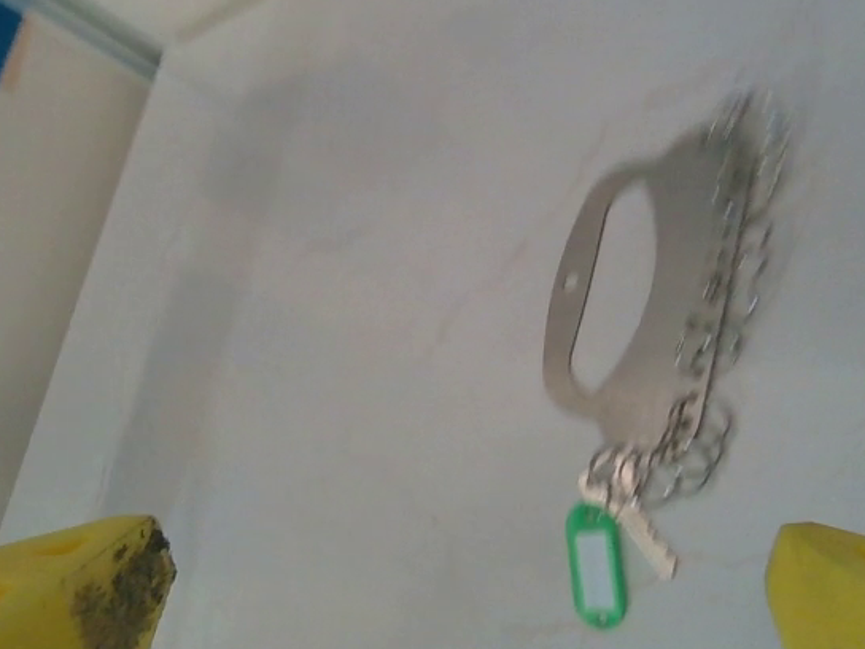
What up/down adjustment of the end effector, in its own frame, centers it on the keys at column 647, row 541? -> Down 112 mm.
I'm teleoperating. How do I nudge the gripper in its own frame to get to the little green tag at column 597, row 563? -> Right 53 mm, down 127 mm, forward 114 mm.
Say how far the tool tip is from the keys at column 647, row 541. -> About 173 mm.
